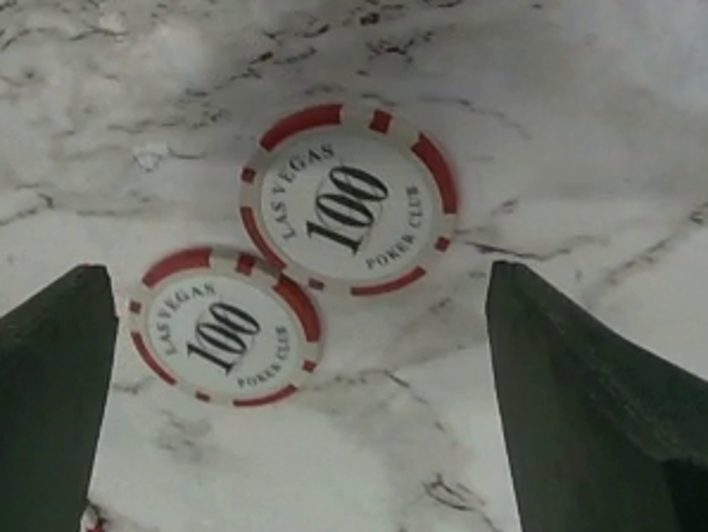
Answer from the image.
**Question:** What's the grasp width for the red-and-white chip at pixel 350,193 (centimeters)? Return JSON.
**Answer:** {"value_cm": 4.0}

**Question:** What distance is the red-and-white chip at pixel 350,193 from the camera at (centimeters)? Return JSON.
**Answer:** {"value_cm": 17.2}

